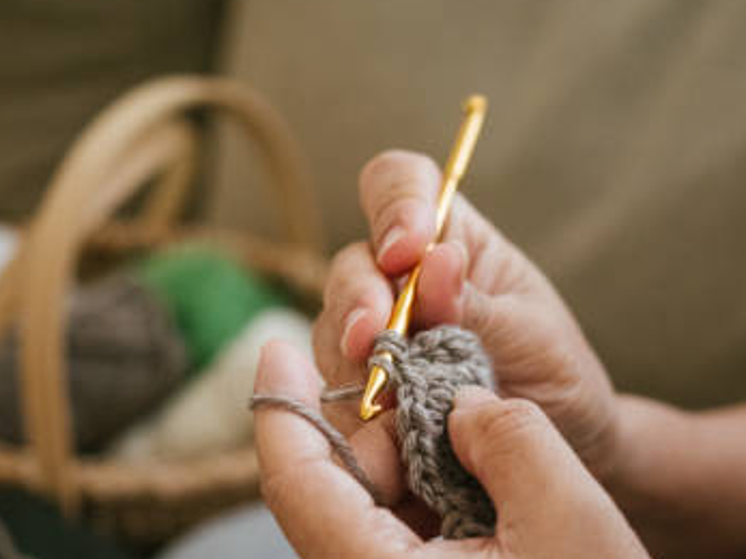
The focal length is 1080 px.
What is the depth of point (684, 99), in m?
0.538
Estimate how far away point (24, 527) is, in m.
0.521
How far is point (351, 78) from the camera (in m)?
0.629
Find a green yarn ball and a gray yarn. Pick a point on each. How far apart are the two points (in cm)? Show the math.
Green yarn ball: at (207, 297), depth ~ 64.2 cm
Gray yarn: at (422, 422), depth ~ 31.4 cm
Offset in the image plane ~ 13.8 cm
Depth offset = 64.2 - 31.4 = 32.8 cm
Distance = sqrt(offset in the image plane**2 + depth offset**2) = sqrt(13.8**2 + 32.8**2) = 35.6 cm
